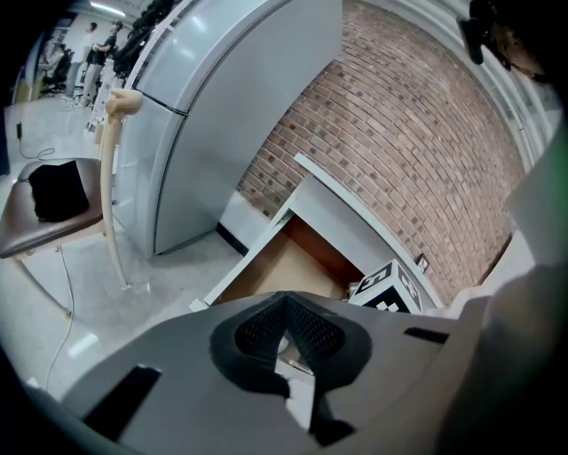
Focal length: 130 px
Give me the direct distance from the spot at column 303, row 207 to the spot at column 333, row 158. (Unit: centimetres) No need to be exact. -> 58 cm
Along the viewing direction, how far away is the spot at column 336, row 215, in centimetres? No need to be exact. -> 24 cm
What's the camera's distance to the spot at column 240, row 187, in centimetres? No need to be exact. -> 88 cm
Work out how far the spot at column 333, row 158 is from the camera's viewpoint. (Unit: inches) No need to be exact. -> 27 in
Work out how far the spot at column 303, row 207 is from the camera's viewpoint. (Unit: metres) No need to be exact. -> 0.26 m
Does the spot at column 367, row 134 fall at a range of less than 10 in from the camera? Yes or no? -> no
